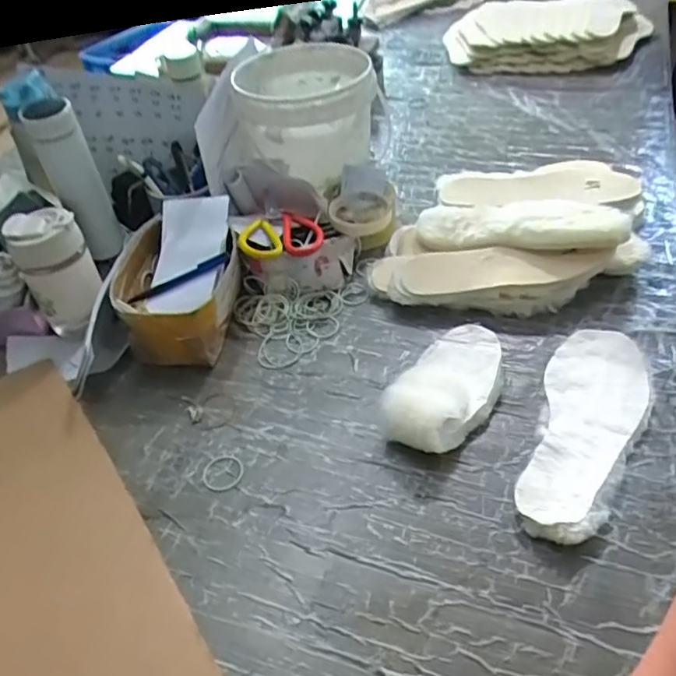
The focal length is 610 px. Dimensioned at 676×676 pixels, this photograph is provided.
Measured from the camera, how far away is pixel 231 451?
0.636 meters

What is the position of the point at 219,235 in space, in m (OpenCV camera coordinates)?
(-0.146, -0.126, 0.744)

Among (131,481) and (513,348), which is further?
(513,348)

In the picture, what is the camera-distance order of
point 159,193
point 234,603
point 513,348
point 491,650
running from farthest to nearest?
point 159,193 > point 513,348 > point 234,603 > point 491,650

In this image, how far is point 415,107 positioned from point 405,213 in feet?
1.080

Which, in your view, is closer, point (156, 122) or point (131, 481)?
point (131, 481)

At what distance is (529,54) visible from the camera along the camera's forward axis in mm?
1148

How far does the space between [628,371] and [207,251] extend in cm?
49.9

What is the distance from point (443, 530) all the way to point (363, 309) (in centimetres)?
32.1

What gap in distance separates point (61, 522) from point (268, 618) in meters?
0.225

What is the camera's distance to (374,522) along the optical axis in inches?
22.02

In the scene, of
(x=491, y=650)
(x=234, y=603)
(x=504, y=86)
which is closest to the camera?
(x=491, y=650)

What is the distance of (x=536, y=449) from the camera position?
1.891ft

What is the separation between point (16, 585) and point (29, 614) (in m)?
0.033

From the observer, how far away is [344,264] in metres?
0.794

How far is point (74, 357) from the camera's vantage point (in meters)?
0.741

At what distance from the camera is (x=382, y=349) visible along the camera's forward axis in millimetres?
728

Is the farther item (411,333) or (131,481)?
(411,333)

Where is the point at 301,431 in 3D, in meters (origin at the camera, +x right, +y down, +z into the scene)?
(-0.039, 0.099, 0.647)

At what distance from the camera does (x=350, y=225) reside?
0.786 meters

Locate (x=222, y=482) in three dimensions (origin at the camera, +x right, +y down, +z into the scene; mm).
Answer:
(-116, 145, 607)

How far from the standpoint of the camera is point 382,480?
0.595 metres

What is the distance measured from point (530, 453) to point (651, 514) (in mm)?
114
